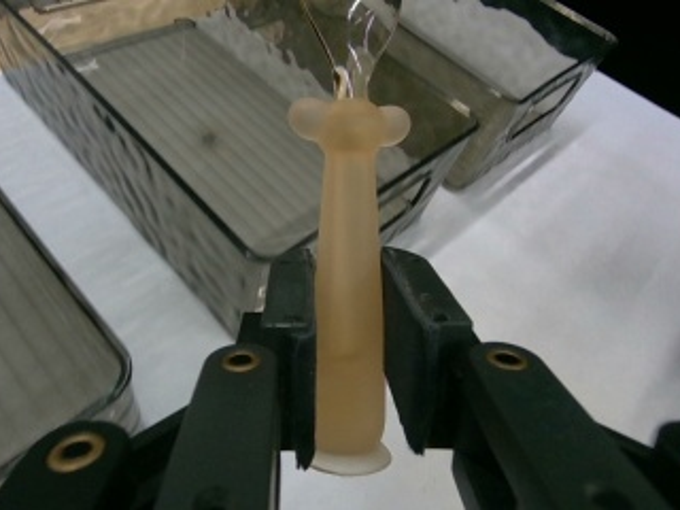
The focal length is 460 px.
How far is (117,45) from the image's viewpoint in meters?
0.329

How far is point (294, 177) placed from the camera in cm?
29.3

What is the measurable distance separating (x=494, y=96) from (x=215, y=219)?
0.601 ft

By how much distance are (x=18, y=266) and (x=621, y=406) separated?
319mm

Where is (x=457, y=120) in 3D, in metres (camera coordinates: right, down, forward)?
(0.062, -0.071, 0.249)

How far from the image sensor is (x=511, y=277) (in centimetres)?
29.1

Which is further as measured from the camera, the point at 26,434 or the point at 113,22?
the point at 113,22

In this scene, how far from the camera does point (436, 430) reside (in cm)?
7.7

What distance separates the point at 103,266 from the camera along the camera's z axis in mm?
228

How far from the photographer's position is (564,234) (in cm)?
32.6

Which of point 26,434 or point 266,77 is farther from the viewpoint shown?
point 266,77

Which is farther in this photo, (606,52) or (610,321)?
(606,52)

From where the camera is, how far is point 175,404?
199 mm

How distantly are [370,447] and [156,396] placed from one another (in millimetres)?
140

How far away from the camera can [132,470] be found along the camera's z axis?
5.9 cm

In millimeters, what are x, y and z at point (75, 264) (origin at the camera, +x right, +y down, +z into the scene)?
(-135, 5, 225)
